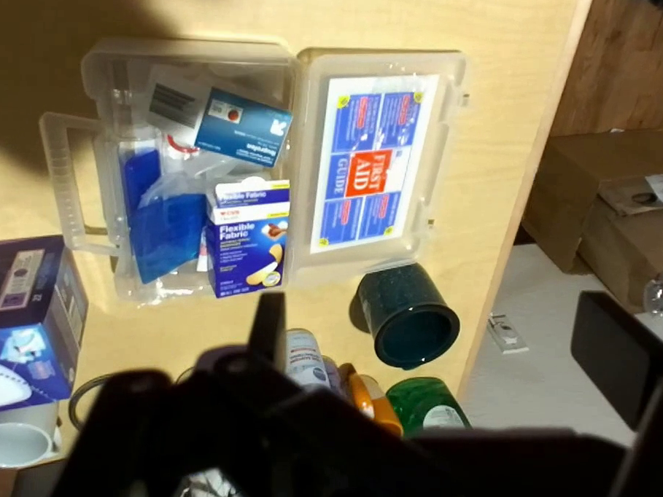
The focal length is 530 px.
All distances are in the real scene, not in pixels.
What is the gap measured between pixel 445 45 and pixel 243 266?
0.958ft

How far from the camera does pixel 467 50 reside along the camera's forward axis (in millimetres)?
527

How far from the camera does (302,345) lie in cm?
67.9

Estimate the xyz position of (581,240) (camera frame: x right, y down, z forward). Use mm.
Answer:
(731, -22, 1571)

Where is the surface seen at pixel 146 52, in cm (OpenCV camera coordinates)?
(-14.4, -15.3, 41.7)

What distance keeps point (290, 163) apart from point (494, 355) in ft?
3.265

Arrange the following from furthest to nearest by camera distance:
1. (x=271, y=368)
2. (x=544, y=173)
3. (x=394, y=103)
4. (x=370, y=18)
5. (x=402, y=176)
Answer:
1. (x=544, y=173)
2. (x=402, y=176)
3. (x=394, y=103)
4. (x=370, y=18)
5. (x=271, y=368)

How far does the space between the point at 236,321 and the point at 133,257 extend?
0.193m

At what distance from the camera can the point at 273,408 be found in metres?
0.095

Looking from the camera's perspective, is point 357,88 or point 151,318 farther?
point 151,318

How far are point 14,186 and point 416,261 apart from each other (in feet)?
1.467

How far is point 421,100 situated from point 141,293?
0.339m

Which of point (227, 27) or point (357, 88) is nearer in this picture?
point (227, 27)

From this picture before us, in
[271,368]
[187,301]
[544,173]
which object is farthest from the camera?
[544,173]

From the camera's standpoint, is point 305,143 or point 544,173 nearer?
point 305,143

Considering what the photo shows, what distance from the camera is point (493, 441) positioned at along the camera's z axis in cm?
9.4

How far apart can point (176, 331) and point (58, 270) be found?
189 mm

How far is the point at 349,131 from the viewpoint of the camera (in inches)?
20.52

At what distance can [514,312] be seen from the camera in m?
1.450

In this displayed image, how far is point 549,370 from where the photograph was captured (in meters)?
1.297

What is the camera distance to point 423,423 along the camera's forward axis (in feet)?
2.536

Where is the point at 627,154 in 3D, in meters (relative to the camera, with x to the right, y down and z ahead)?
(0.868, -0.275, 1.579)

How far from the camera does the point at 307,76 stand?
0.460 meters
